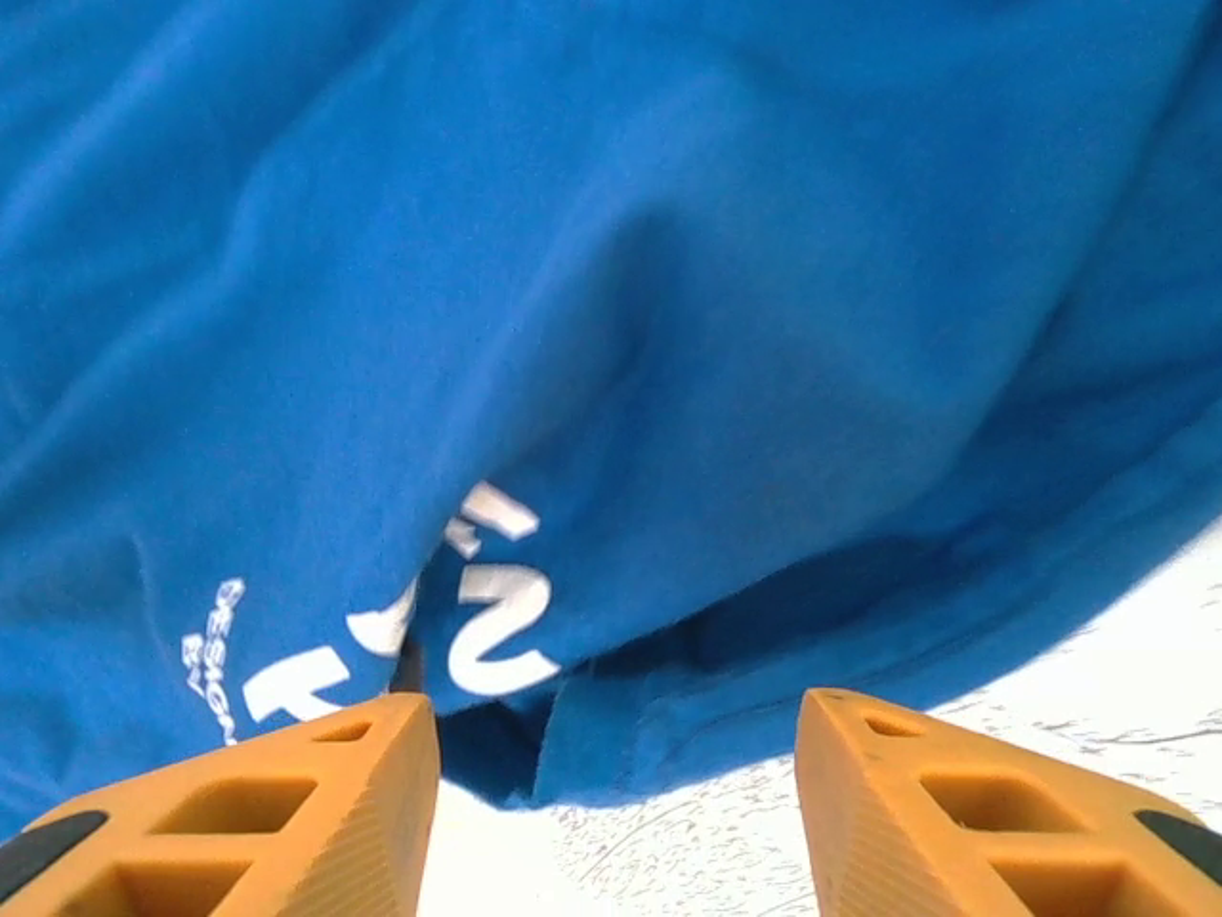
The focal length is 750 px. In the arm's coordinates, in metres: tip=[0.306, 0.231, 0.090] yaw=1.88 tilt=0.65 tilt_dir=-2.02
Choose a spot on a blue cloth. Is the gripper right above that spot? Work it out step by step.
Blue cloth: pixel (388, 300)
Where the gripper would land: (757, 630)
Gap right in the picture: about -0.075 m
Gap up in the picture: about 0.066 m
Picture right, in the arm's axes = (cos(yaw), sin(yaw)) = (cos(1.88), sin(1.88)) = (-0.304, 0.953)
Picture up, in the arm's axes = (-sin(yaw), cos(yaw)) = (-0.953, -0.304)
Move = gap right * picture right + gap up * picture up = -0.075 * (-0.304, 0.953) + 0.066 * (-0.953, -0.304) = (-0.040, -0.092) m
New position = tip + move = (0.306, 0.231) + (-0.040, -0.092) = (0.266, 0.139) m
Length of the move = sqrt((-0.040)^2 + (-0.092)^2) = 0.100 m
Lined up (within 0.02 m)? 0.100 >= 0.02, so no
